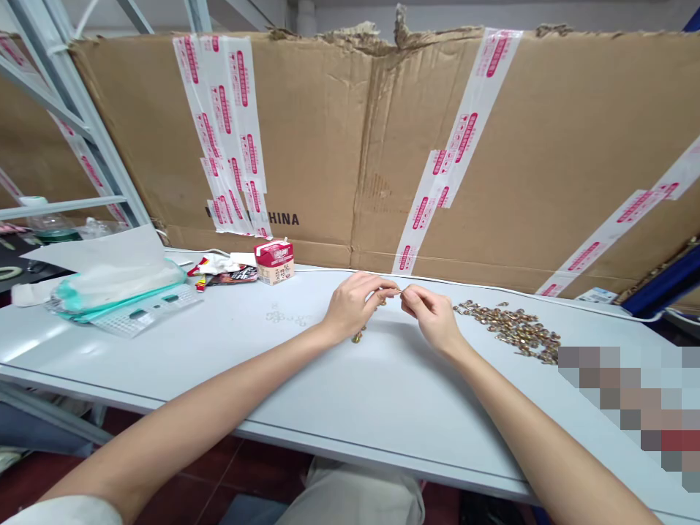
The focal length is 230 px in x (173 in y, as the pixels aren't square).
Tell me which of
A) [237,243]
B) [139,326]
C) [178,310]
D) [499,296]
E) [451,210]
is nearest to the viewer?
[139,326]

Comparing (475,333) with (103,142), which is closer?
(475,333)

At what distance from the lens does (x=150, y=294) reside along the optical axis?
36.2cm

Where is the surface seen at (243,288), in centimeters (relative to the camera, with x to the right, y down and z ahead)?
(-21.0, 6.7, 44.5)

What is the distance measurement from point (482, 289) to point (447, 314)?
287mm

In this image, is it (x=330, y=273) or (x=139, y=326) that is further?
(x=330, y=273)

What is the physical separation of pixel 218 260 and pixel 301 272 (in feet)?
0.56

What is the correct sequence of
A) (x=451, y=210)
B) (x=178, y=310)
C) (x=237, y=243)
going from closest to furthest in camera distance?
(x=178, y=310) → (x=451, y=210) → (x=237, y=243)

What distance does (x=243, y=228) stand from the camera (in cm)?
53.0

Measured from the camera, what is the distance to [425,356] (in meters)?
0.33

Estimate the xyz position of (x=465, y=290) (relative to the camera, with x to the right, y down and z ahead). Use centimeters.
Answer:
(24.5, 7.8, 49.4)

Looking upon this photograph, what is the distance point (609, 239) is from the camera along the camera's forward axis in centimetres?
42.9

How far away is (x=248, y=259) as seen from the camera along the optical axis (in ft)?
1.70

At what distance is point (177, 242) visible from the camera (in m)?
0.59

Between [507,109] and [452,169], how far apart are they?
0.364ft

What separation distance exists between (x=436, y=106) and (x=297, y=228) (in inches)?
14.14

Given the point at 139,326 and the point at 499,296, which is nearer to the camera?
the point at 139,326

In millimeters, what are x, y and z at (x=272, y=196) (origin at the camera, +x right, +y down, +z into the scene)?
(-161, -180, 465)

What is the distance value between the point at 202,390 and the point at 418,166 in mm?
491

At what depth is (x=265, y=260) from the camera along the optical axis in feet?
1.40

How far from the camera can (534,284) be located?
51.2 centimetres

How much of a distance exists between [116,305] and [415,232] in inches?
20.68

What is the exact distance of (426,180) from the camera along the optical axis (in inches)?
15.93
